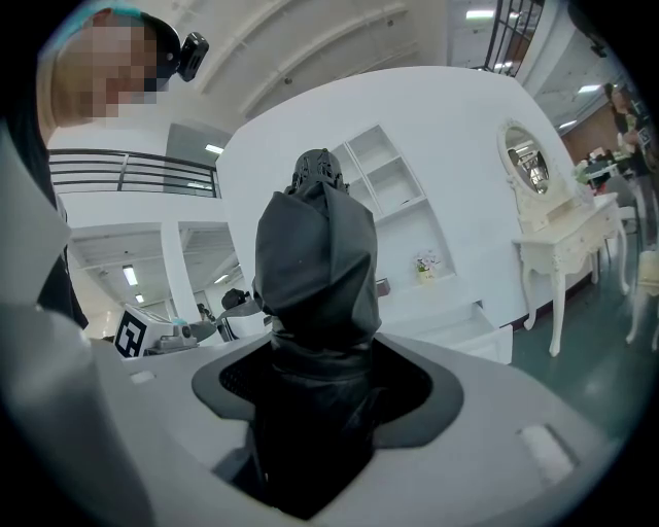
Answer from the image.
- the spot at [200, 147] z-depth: 115 inches
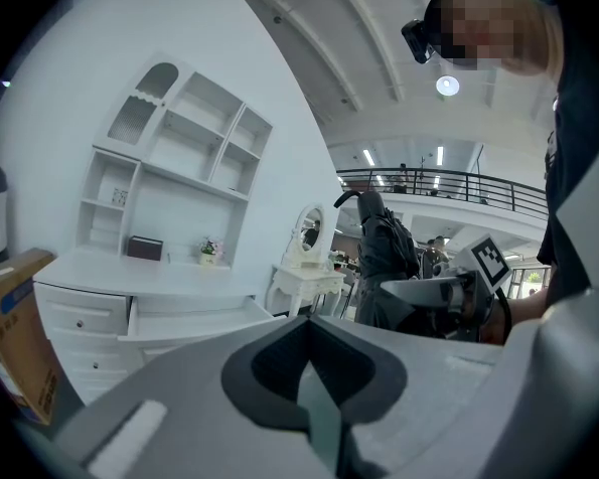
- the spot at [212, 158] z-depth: 34 inches
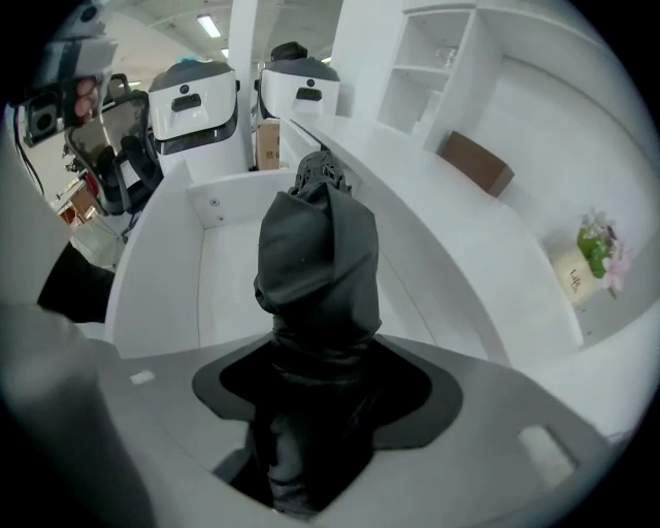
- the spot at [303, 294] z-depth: 3 inches
